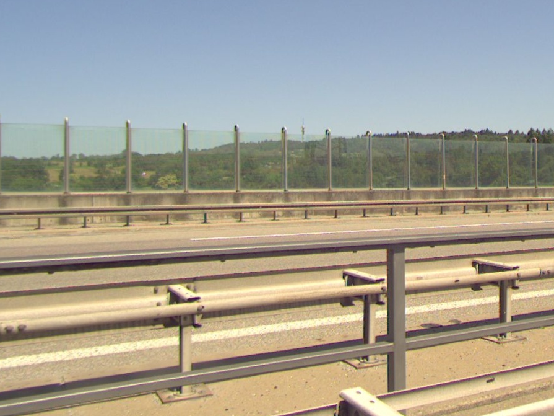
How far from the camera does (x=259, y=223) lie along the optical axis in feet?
69.9

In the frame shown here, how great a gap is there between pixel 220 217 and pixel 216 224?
1.69 metres

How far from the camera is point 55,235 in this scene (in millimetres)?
17876

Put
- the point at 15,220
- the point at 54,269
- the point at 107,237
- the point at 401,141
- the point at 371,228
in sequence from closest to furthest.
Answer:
the point at 54,269 < the point at 107,237 < the point at 371,228 < the point at 15,220 < the point at 401,141

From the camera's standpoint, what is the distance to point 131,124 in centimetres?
2277

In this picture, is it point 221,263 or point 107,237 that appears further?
point 107,237

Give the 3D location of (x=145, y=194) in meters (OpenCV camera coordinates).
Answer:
(-4.64, -0.50, 23.05)

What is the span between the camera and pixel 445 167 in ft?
91.5

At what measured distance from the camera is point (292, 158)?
196ft

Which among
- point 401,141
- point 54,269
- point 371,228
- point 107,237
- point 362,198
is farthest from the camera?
point 401,141

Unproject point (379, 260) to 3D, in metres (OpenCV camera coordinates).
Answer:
(1.81, 0.88, 10.67)

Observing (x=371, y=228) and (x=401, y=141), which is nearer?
(x=371, y=228)

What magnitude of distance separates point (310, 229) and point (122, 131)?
8562 mm

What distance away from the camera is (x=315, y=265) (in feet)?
33.6

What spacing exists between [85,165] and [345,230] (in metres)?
10.3

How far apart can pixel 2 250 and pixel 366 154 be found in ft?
52.7

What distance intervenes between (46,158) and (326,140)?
1045 cm

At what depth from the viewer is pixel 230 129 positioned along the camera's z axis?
949 inches

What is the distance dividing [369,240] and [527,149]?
19.6 m

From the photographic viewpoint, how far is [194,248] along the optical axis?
13353 millimetres

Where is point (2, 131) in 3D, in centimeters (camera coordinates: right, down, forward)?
(-881, -244, 2142)

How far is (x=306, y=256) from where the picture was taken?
1135cm

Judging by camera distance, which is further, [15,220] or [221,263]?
[15,220]
